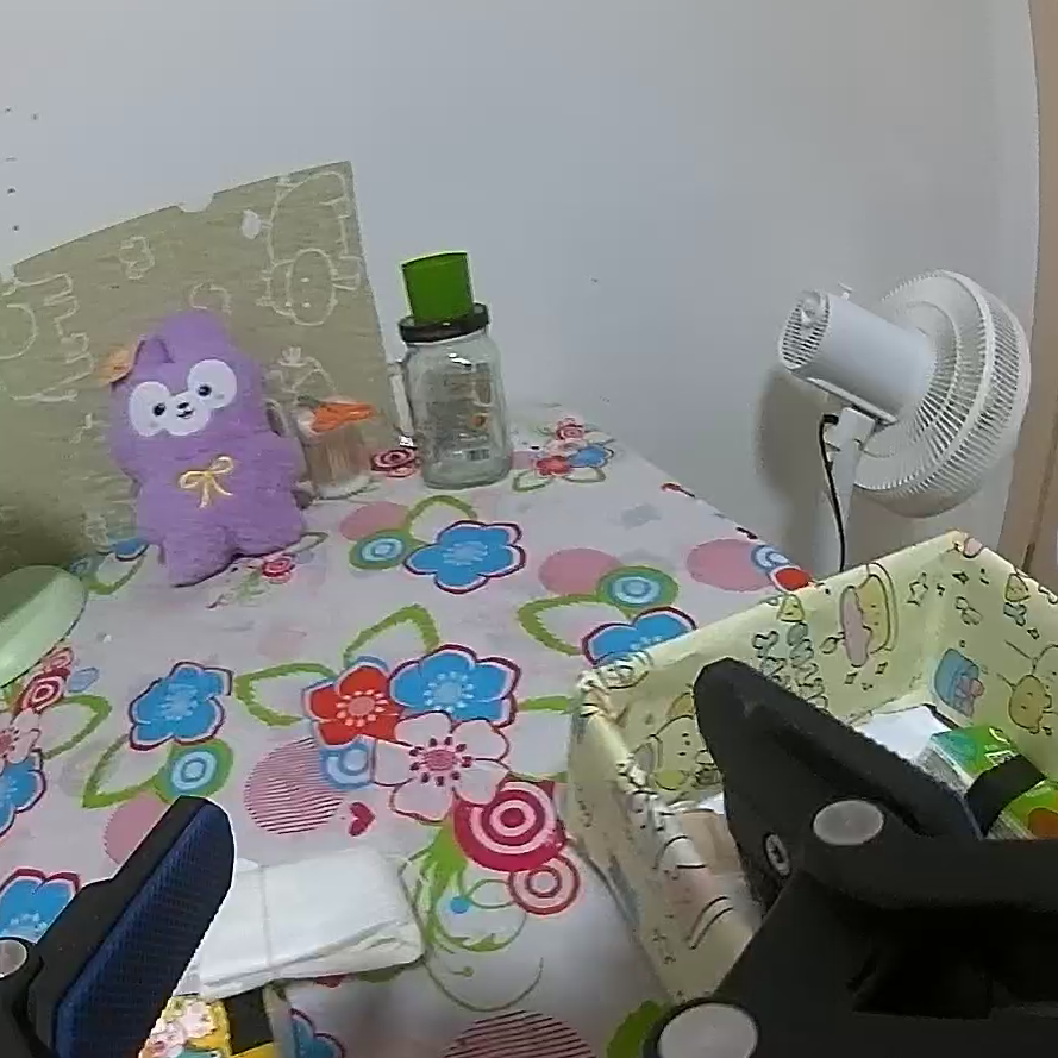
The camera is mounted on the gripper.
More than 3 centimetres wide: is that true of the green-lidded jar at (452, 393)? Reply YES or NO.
YES
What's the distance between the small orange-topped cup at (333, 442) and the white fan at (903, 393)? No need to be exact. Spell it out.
fifty-eight centimetres
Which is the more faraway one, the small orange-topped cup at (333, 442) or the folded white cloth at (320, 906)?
the small orange-topped cup
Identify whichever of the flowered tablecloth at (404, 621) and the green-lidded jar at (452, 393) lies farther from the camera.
the green-lidded jar
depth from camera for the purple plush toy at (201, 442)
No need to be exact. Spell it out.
fifty-one centimetres
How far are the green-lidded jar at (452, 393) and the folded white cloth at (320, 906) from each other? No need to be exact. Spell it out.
forty-one centimetres
